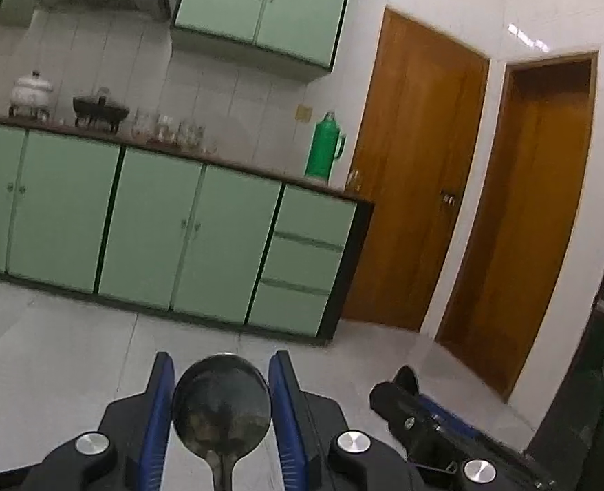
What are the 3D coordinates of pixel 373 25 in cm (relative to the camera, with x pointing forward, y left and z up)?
(237.0, -49.8, 136.1)

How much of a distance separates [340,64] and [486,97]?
1135 mm

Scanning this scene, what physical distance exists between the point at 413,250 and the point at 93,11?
2.48m

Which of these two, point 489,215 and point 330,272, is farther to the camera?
point 489,215

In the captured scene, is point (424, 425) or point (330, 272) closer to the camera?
point (424, 425)

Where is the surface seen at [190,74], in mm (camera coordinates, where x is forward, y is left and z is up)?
(2168, 590, 962)

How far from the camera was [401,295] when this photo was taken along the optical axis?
2.85 m

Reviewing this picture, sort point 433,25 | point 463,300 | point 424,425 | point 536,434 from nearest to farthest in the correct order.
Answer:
point 424,425 < point 536,434 < point 433,25 < point 463,300

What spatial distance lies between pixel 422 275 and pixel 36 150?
2.47 metres

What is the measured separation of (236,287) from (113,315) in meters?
0.58

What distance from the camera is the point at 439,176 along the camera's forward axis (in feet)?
8.94

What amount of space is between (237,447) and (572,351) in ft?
7.21

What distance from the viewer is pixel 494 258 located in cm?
262.6

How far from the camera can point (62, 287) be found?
68.14 inches

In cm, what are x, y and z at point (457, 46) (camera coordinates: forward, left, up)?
(255.4, -112.6, 134.6)

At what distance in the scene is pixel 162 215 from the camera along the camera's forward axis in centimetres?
178.0

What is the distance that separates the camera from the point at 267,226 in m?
1.91

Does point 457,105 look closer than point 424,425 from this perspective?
No

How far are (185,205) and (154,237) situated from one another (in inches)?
7.96

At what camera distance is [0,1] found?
1.41 m

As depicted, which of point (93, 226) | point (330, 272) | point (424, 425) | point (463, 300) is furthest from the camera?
point (463, 300)

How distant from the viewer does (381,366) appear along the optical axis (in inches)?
83.95

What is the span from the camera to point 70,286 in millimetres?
1740
